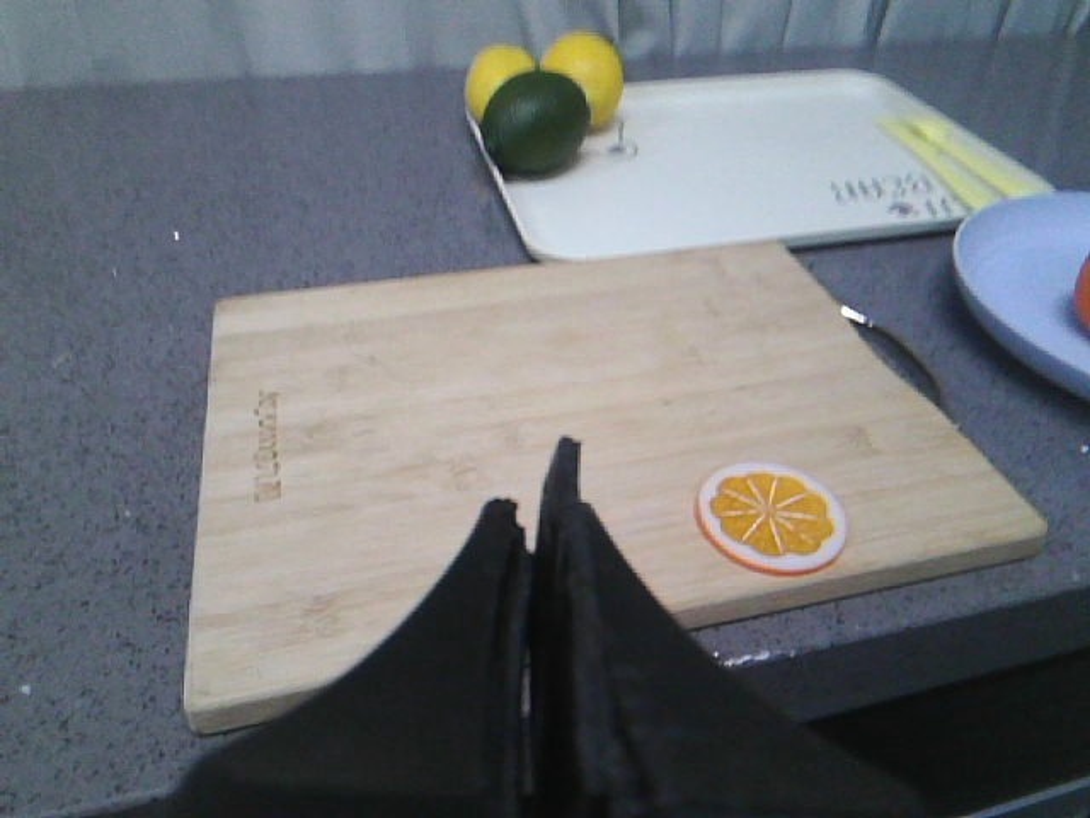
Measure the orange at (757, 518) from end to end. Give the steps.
Physical span: about 5.8 cm
Endpoints: (699, 518), (845, 518)
Span in pixels = 845 - 699 = 146 px
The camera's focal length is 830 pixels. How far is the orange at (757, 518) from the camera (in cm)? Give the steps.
Depth = focal length * physical span / span in pixels = 830 * 5.8 / 146 = 33.0 cm
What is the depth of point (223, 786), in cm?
5.2
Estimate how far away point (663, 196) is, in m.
0.601
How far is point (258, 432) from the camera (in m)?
0.366
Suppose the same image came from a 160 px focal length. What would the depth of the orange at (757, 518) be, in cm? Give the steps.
Depth = focal length * physical span / span in pixels = 160 * 5.8 / 146 = 6.4 cm
